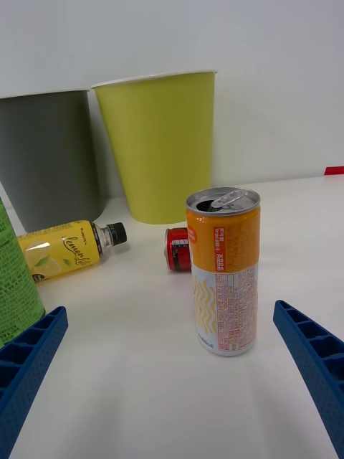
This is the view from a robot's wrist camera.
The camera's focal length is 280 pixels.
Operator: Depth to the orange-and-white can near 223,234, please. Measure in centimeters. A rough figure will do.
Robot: I'd estimate 18 centimeters.
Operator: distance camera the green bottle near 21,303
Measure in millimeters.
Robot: Around 246 millimeters.
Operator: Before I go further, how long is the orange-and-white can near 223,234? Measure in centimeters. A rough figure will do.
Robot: Looks like 14 centimeters.
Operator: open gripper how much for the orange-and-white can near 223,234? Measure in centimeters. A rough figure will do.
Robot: 5 centimeters, roughly.
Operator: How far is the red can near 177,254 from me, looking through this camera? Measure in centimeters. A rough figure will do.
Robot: Approximately 33 centimeters.
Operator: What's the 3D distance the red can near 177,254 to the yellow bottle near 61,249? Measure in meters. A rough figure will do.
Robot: Just about 0.15 meters.
